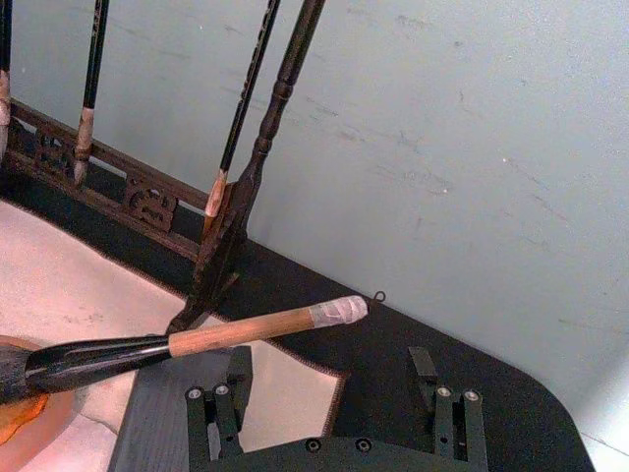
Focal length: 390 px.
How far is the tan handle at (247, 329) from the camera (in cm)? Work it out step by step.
Actual size ≈ 11.5 cm
Opposite edges: (169, 345), (366, 306)
Size in pixels = sqrt((366 - 169)^2 + (345 - 306)^2) = 201 px
Depth = focal length * actual size / size in pixels = 390 * 11.5 / 201 = 22.3 cm
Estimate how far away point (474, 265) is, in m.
0.43
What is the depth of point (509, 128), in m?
0.38
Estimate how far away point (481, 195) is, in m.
0.40
